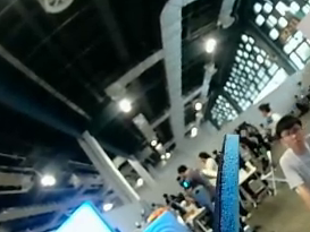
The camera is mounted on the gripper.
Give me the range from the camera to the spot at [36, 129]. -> approximately 17.4 ft
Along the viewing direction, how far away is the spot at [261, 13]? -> approximately 22.0 ft
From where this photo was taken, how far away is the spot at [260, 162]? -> approximately 15.9 ft
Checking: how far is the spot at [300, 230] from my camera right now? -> approximately 7.3 ft
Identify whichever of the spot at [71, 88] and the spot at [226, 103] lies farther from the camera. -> the spot at [226, 103]
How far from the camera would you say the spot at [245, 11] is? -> approximately 22.7 ft
